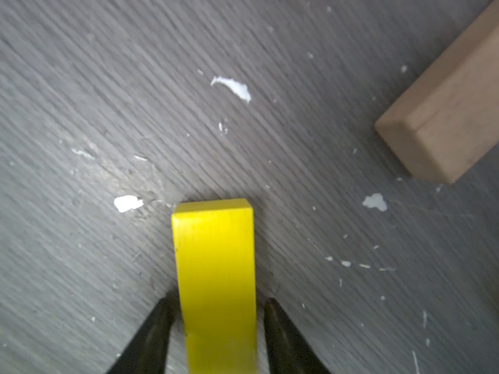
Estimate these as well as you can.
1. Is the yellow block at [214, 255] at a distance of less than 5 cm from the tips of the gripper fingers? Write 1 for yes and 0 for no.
1
